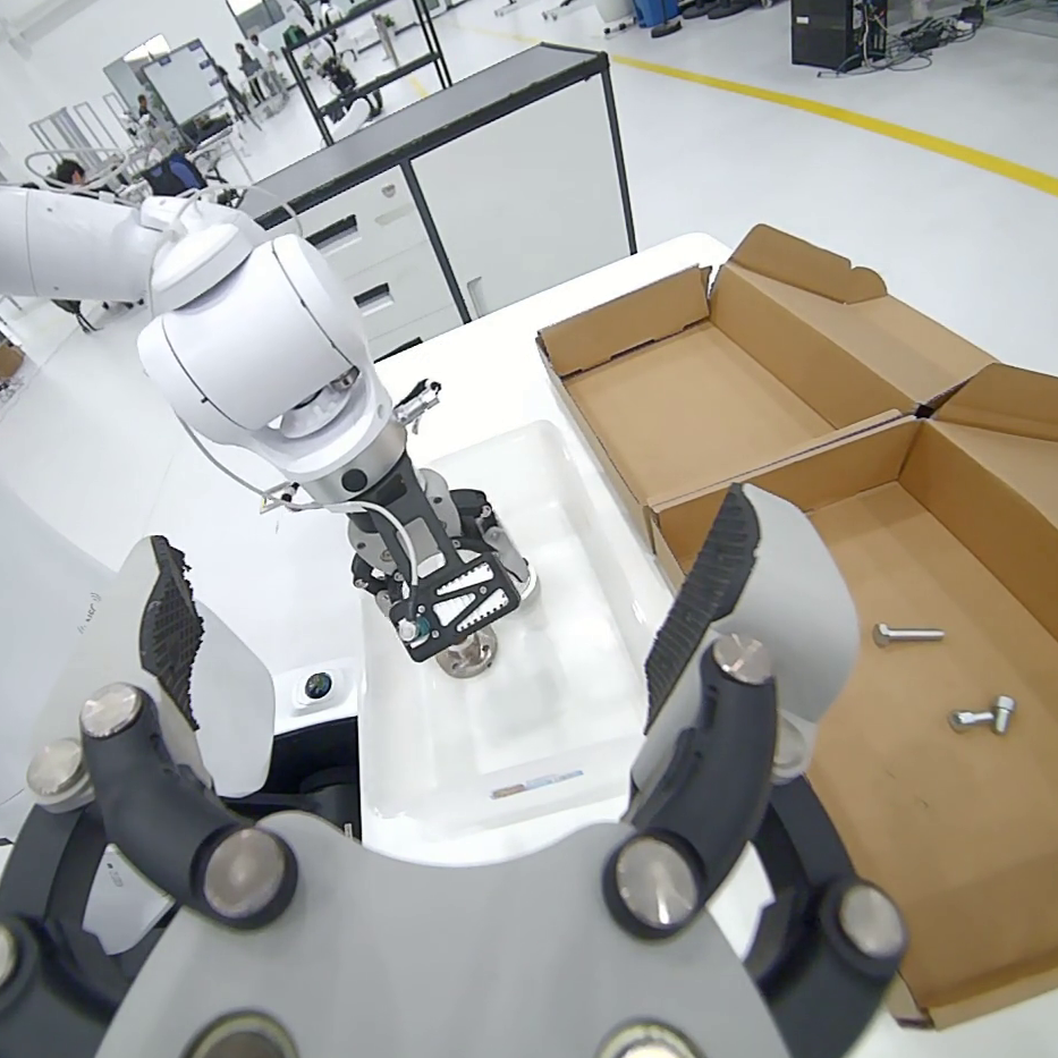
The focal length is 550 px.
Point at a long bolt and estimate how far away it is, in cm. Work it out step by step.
Location: (907, 635)
Edges: (872, 635), (946, 635)
Apparent span = 946 - 872 = 74 px
Physical span ~ 4.7 cm
Distance = focal length * physical span / apparent span = 550 * 4.7 / 74 = 34.9 cm
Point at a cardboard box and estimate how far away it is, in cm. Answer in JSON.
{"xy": [1007, 835], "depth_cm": 26.9}
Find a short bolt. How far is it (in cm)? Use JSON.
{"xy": [980, 717], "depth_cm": 30.5}
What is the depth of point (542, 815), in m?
0.371
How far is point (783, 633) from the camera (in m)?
0.075
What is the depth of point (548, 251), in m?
1.080
